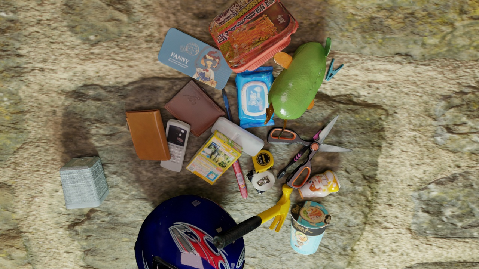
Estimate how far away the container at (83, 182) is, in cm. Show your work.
Opposite edges: (79, 157), (89, 207)
Physical size parallel to the image plane ~ 13.3 cm
Apparent size = sqrt((89 - 79)**2 + (207 - 157)**2) = 51 px
Focal length ~ 340 px
Depth = focal length * physical size / apparent size = 340 * 13.3 / 51 = 88.7 cm
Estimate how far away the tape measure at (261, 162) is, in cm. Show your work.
Opposite edges: (262, 149), (262, 171)
Physical size parallel to the image plane ~ 5.9 cm
Apparent size = 171 - 149 = 22 px
Depth = focal length * physical size / apparent size = 340 * 5.9 / 22 = 91.2 cm
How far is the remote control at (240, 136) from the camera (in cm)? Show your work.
Opposite edges: (214, 123), (260, 150)
Physical size parallel to the image plane ~ 13.6 cm
Apparent size = sqrt((260 - 214)**2 + (150 - 123)**2) = 53 px
Depth = focal length * physical size / apparent size = 340 * 13.6 / 53 = 87.2 cm
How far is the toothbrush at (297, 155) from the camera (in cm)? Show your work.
Opposite edges: (321, 130), (277, 178)
Physical size parallel to the image plane ~ 17.3 cm
Apparent size = sqrt((321 - 277)**2 + (178 - 130)**2) = 65 px
Depth = focal length * physical size / apparent size = 340 * 17.3 / 65 = 90.5 cm
